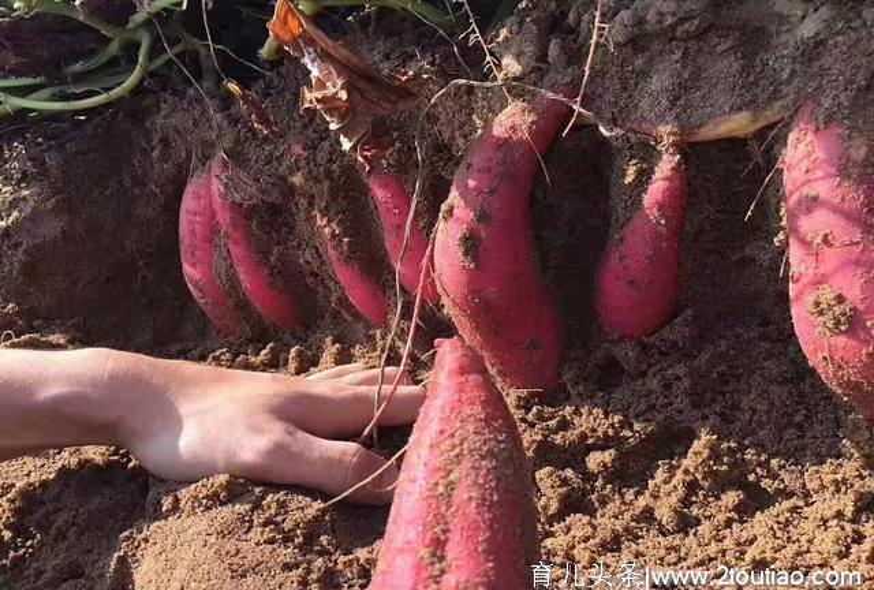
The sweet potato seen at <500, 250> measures 0.062 meters across.
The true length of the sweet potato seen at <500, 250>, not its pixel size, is 0.170 meters.
